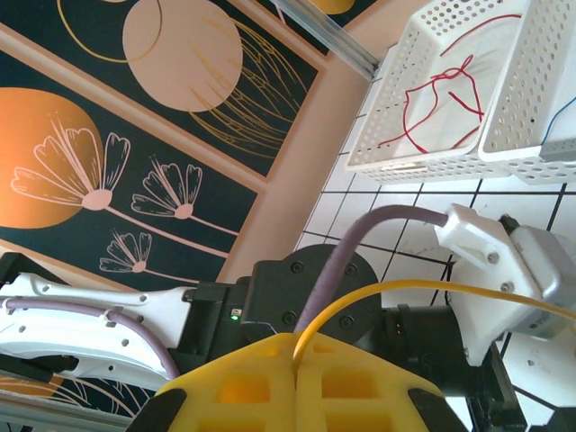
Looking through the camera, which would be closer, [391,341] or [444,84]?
[391,341]

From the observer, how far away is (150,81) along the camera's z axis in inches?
28.95

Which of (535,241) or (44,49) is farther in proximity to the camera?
(44,49)

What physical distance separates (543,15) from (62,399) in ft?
3.245

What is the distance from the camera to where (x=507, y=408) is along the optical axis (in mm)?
188

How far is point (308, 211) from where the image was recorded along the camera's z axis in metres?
0.894

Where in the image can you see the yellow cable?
(432, 283)

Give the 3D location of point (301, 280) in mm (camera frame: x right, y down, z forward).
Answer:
(7, 31, 185)

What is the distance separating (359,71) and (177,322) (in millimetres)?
868

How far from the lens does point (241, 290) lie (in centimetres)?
27.0

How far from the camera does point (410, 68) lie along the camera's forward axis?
653mm

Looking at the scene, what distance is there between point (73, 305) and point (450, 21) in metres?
0.708

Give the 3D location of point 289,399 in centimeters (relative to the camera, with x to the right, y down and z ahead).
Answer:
(0.0, 3.1, 6.1)

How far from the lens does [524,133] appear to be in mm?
396

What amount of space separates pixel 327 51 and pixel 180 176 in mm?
489

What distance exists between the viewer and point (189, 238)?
30.88 inches

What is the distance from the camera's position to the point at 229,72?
80.3 cm

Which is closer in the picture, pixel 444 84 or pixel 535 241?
pixel 535 241
